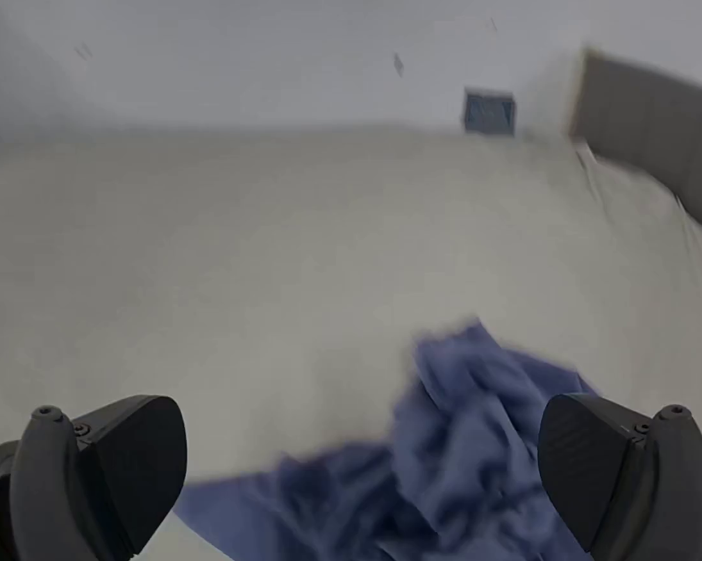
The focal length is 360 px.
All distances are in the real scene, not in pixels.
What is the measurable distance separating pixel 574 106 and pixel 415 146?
1.962 ft

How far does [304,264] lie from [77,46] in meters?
1.086

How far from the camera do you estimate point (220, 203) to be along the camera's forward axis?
54.9 cm

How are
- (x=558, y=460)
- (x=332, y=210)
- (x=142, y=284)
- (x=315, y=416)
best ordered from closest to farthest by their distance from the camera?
(x=558, y=460) → (x=315, y=416) → (x=142, y=284) → (x=332, y=210)

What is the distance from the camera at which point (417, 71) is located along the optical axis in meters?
0.917

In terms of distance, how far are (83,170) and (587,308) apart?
0.967 metres

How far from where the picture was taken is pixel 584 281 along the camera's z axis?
434mm

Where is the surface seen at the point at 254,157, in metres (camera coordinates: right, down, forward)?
(-0.207, -0.256, 0.719)

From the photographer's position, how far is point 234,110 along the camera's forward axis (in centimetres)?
95.0

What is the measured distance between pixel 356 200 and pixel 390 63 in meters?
0.585

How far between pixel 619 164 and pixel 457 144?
17.73 inches

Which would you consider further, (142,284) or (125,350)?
(142,284)

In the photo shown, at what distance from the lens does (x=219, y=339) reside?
349mm

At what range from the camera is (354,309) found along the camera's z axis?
0.393m

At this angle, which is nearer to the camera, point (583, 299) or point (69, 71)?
point (583, 299)

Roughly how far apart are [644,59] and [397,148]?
3.565 feet

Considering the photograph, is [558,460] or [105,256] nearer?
[558,460]

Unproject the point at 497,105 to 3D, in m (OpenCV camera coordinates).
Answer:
(0.466, -0.543, 0.989)

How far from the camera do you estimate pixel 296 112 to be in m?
0.972

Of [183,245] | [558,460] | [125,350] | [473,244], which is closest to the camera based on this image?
[558,460]

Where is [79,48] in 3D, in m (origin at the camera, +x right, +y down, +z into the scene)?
(-0.857, -0.672, 0.752)

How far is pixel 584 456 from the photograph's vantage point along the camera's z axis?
0.227ft

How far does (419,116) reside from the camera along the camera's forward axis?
1005 mm
